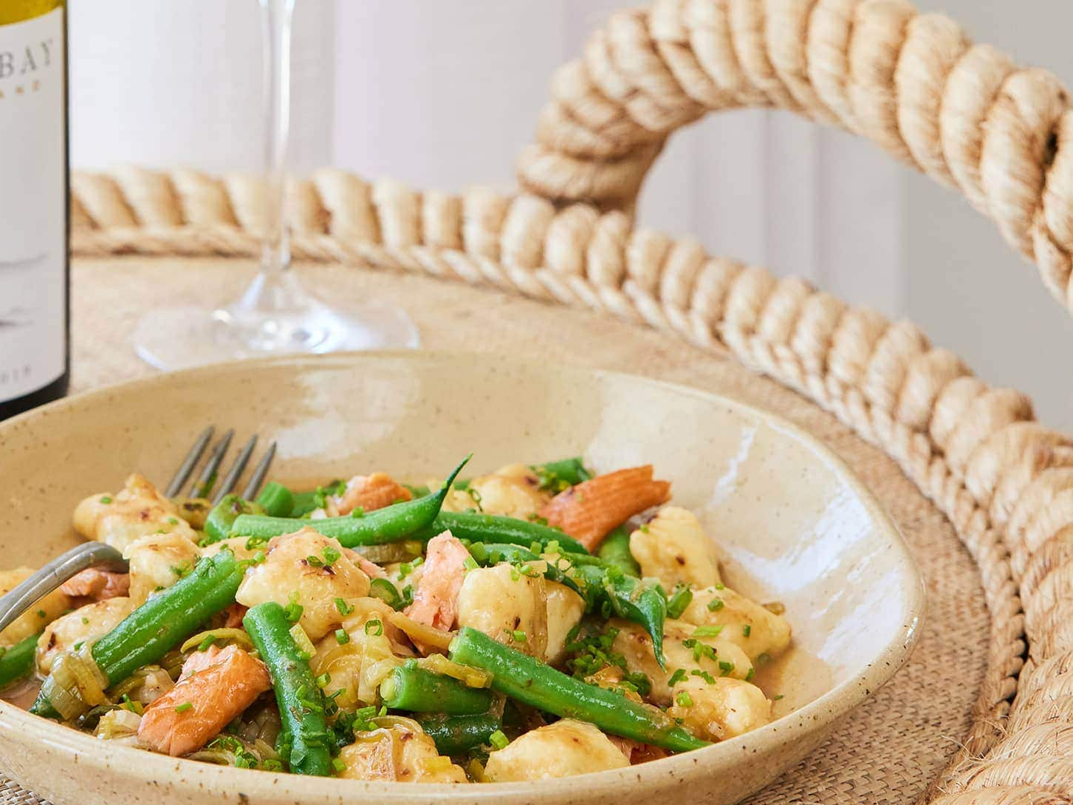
more distant: the wine glass base or the green bean at <568, 693> - The wine glass base
the green bean at <568, 693> aperture needed - 9 mm
the salmon piece at <605, 504> distance from viewpoint - 634 mm
the wine glass base length - 90 mm
